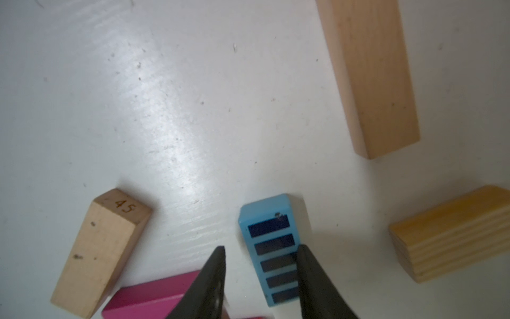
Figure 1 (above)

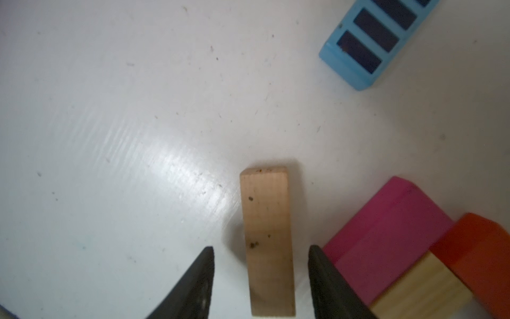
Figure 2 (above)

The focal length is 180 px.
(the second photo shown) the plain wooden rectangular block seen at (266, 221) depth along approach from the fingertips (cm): 0.6
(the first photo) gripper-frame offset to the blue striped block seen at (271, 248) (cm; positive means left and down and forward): (-0.7, -0.5, 0.2)
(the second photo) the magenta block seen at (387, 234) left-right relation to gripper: right
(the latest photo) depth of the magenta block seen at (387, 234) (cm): 9.1
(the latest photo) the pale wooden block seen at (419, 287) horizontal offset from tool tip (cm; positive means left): -8.2
